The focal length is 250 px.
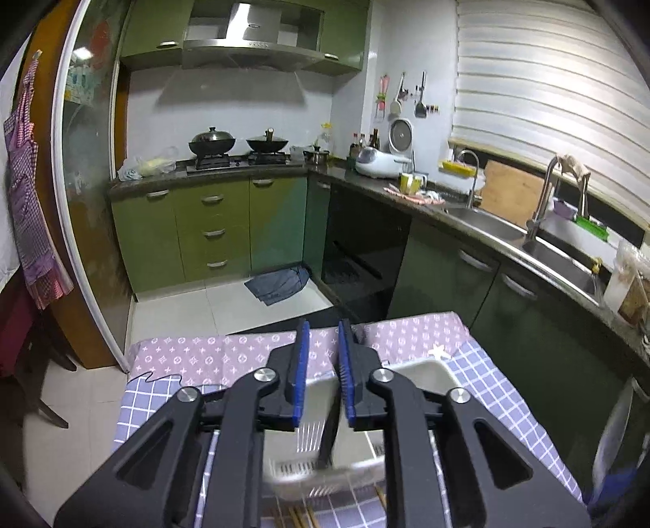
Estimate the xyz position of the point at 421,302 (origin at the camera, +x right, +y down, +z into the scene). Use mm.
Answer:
(416, 151, 981)

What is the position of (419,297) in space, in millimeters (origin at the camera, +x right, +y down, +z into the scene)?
(407, 133, 985)

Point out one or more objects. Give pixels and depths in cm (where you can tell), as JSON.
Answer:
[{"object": "pink patterned strip", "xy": [202, 356], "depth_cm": 33.2}, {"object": "sink counter", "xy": [508, 232], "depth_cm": 81.8}, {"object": "glass door", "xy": [81, 183]}]

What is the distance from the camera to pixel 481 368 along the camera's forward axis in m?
0.343

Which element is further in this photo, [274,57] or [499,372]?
[274,57]

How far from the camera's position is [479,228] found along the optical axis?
0.782 metres

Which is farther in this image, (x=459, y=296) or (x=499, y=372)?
(x=459, y=296)

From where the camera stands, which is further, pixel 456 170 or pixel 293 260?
pixel 293 260

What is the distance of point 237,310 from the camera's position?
151.3 cm

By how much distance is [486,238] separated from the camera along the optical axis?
2.280ft

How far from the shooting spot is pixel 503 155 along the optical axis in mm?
995

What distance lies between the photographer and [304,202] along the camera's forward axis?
1.691 metres

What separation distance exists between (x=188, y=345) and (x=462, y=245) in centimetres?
83.4

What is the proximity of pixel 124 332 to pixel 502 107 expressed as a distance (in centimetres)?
248.3

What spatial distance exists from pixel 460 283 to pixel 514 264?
228 mm

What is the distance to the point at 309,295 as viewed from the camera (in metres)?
1.743

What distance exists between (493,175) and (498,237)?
559 mm

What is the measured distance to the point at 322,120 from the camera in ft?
6.467
